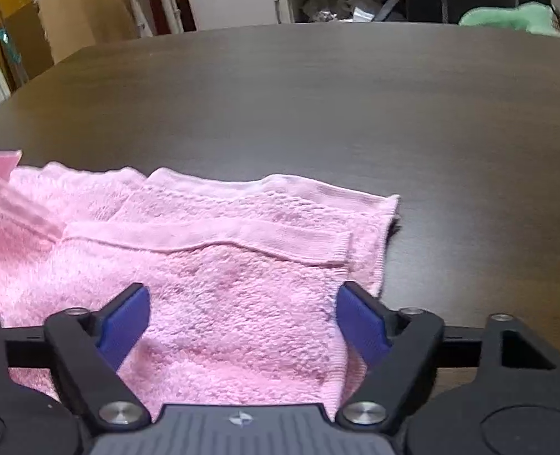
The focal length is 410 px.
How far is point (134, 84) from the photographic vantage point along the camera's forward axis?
0.43m

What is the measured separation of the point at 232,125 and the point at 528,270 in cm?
23.5

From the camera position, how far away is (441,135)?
263mm

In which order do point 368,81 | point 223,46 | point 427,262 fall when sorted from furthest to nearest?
point 223,46, point 368,81, point 427,262

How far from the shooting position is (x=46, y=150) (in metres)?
0.35

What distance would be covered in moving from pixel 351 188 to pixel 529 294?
0.383 feet

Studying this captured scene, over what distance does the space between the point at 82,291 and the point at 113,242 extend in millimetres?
38

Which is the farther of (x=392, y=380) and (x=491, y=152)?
(x=491, y=152)

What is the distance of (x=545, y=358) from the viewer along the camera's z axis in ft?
0.23

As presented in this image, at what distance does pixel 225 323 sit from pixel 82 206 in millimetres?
144

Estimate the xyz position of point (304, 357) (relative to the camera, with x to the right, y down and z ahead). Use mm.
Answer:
(10, 48, 149)

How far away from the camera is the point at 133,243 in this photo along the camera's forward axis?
0.21 meters

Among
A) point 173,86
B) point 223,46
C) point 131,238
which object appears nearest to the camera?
point 131,238

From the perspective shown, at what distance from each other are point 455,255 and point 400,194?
53 millimetres

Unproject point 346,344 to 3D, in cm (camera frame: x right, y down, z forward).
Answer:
(2.5, 4.4, 15.1)

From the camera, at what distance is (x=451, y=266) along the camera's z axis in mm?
183

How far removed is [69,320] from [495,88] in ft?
1.15

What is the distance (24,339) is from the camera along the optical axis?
0.08m

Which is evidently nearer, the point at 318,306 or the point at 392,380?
the point at 392,380

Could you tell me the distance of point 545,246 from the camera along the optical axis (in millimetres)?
179

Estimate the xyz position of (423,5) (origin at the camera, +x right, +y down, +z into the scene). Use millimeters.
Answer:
(450, -661, 1073)

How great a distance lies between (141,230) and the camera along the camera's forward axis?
0.717 feet
